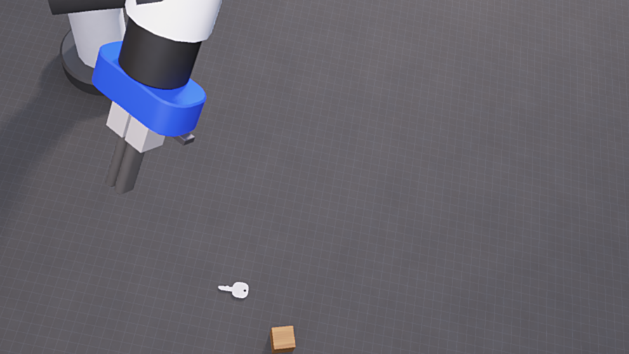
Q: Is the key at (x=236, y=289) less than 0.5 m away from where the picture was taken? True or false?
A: False.
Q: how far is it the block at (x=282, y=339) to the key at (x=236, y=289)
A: 0.094 m.
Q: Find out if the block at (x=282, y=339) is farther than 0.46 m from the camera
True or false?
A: True.
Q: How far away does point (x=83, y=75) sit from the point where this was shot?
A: 0.964 m.
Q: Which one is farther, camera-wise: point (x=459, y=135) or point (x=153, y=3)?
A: Point (x=459, y=135).
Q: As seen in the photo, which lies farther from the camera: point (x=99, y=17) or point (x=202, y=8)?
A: Point (x=99, y=17).
